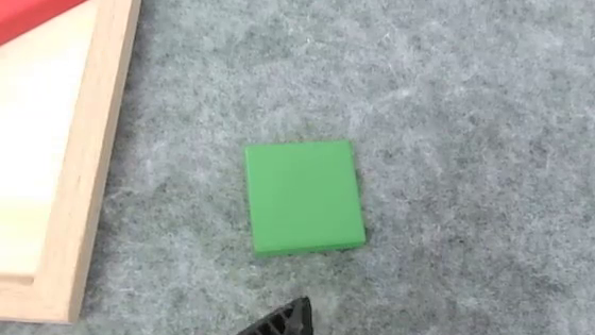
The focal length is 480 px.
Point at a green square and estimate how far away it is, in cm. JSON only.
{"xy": [304, 196], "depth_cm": 15.6}
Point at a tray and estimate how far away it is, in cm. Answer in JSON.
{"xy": [89, 164], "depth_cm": 14.6}
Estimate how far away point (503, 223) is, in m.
0.17
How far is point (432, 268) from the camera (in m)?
0.17
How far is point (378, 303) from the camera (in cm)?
16.0
